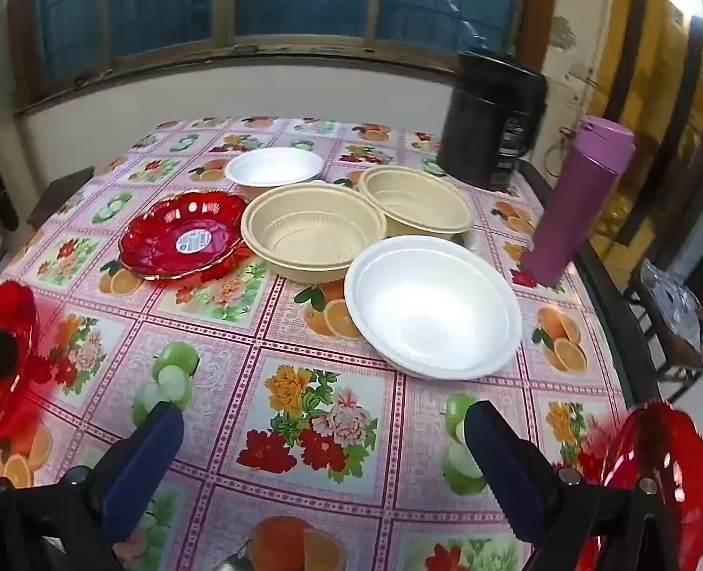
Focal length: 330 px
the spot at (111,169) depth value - 46.6 cm
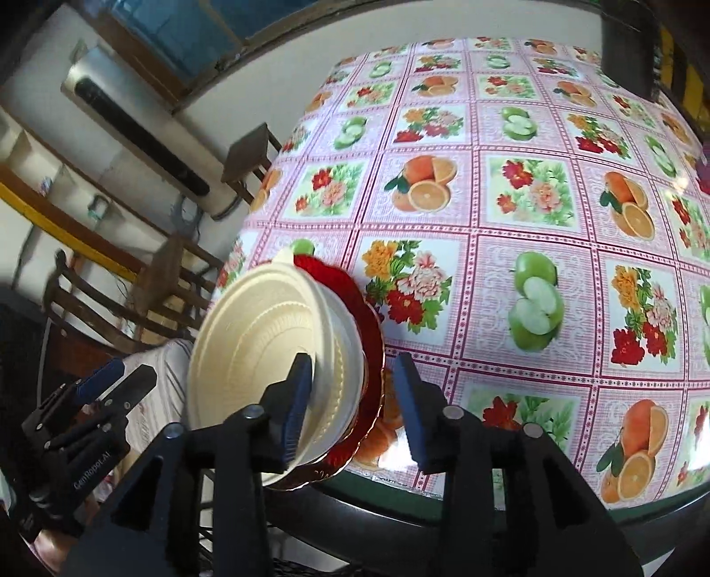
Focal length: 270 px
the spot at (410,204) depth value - 27.0 cm
